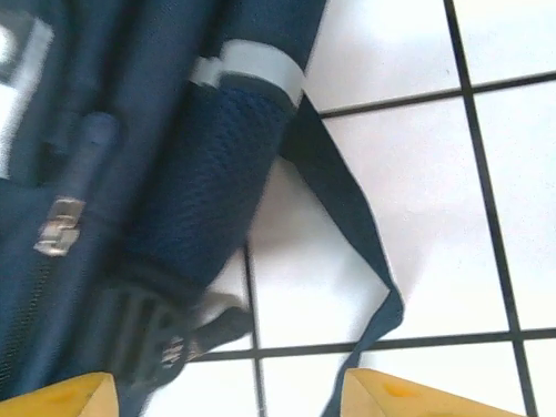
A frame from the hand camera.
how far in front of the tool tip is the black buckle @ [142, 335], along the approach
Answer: 0.040 m
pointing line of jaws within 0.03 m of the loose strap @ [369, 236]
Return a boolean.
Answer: False
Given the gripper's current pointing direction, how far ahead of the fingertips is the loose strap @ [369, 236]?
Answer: 0.092 m
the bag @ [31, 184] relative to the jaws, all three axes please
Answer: 0.064 m left, 0.023 m up, 0.067 m forward
